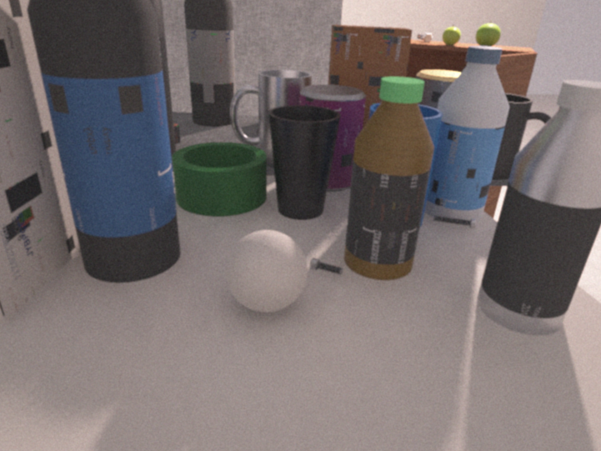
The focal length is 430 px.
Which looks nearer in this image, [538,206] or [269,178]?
[538,206]

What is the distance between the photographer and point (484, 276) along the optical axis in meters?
0.317

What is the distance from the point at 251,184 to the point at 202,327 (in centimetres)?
18.4

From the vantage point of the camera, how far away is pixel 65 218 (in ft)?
1.143

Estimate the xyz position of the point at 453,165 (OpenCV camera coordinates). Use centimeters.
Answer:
(15.0, -5.9, 42.3)

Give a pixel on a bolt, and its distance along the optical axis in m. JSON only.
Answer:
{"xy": [455, 221], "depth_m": 0.439}

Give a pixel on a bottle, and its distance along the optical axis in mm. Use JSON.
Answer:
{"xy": [468, 137], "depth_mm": 407}

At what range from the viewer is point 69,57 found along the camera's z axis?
0.260 meters

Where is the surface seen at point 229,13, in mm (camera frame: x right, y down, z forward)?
(-111, -332, 680)

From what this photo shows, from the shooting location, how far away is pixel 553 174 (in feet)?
0.826

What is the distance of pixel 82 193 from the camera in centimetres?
30.3

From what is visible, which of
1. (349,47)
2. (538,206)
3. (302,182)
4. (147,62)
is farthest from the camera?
(349,47)

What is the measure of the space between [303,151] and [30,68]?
21.6 centimetres

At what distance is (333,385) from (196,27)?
60.4 cm

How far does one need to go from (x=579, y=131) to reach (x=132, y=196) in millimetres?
287

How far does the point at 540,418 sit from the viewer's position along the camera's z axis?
0.780 ft

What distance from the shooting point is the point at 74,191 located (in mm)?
306

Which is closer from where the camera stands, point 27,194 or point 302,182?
point 27,194

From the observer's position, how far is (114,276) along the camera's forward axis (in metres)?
0.332
